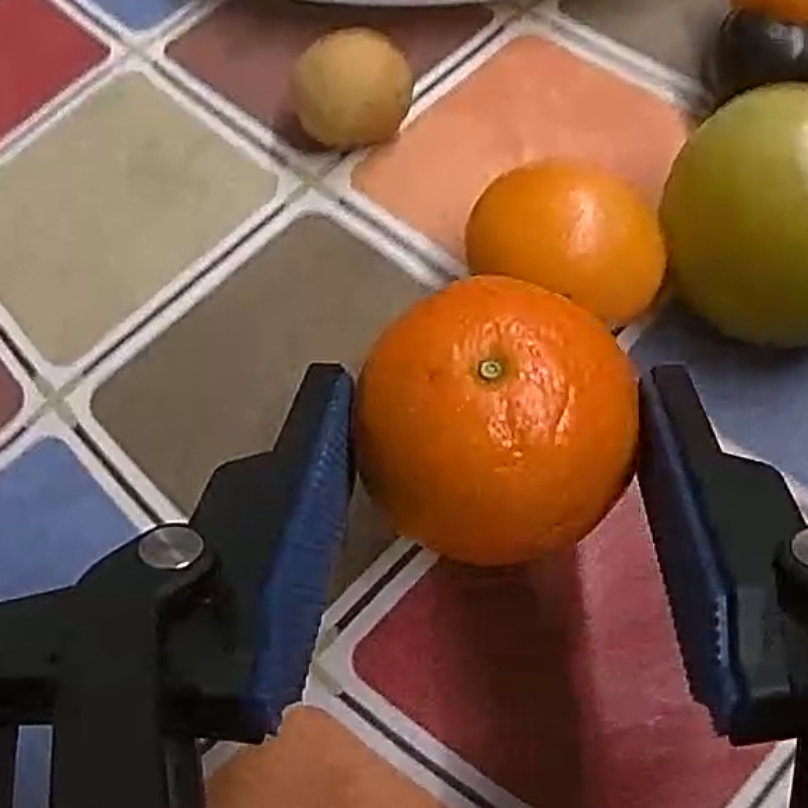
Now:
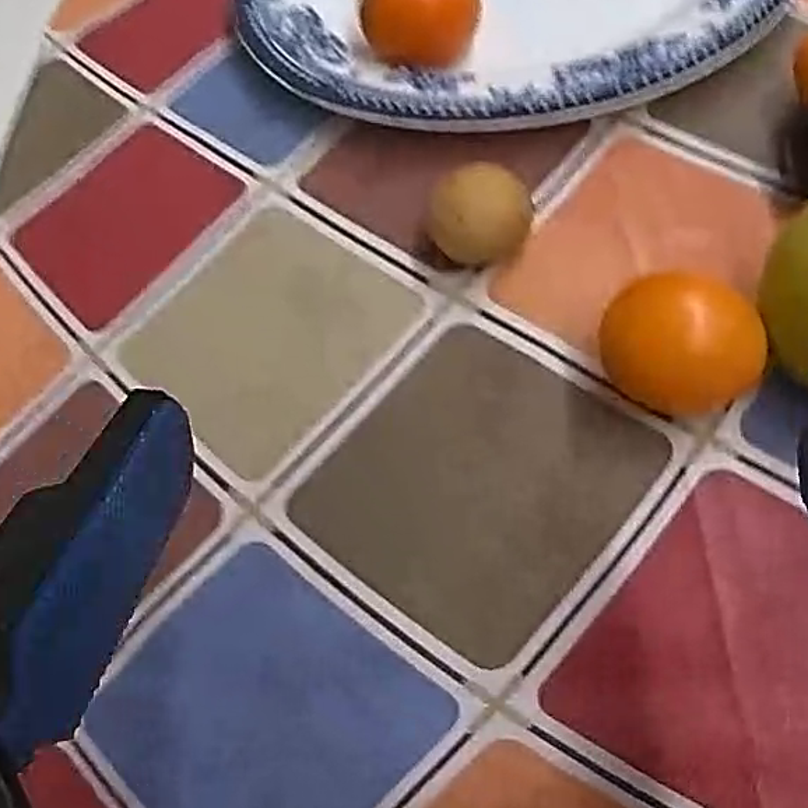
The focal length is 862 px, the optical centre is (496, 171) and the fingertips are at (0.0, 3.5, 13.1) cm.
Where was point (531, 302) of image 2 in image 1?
[397, 194]
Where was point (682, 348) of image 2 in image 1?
[562, 251]
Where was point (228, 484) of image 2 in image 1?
[34, 368]
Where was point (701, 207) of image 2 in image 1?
[604, 111]
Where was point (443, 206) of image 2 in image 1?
[310, 76]
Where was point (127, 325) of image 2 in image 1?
out of view
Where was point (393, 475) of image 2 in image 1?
[211, 375]
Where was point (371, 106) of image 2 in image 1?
out of view
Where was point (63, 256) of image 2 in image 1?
out of view
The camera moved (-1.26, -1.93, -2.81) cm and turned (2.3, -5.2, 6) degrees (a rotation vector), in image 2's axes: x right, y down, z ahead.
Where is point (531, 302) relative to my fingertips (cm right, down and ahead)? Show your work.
In image 1: (397, 194)
Lens distortion: small
Corrected for the turn = (397, 194) rotated by (-2.3, 5.2, -6) degrees = (480, 235)
Parallax in y = 235 - 302 = -67 px
Pixels from centre = 235 - 171 = 64 px
Depth = (focal length * move down - pixels from centre * move ahead) / parallax = (862 * (-1.93) - 64 * (-2.81)) / (-67) = (-1663.66 - (-179.84)) / (-67) = -1483.82 / (-67) = 22.1 cm
Right of the camera = (x - centre x) * depth / focal length = (531 - 496) * 22.1 / 862 = 0.9 cm
Down from the camera = (y - centre y) * depth / focal length = (302 - 171) * 22.1 / 862 = 3.4 cm
Offset = (right, down, depth) - fingertips = (0.9, 3.4, 22.1) - (0.0, 3.5, 13.1) = (0.9, -0.1, 9.0) cm
Between the fingers? no
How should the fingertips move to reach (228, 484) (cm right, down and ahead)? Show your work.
In image 1: (34, 368)
Lens distortion: too large to triangulate
Estimated depth ~ 19.5 cm
Right of the camera ~ -6.6 cm
Down from the camera ~ 7.7 cm
Offset = (right, down, depth) - fingertips = (-6.6, 7.7, 19.5) - (0.0, 3.5, 13.1) = (-6.6, 4.2, 6.4) cm
Between the fingers? no
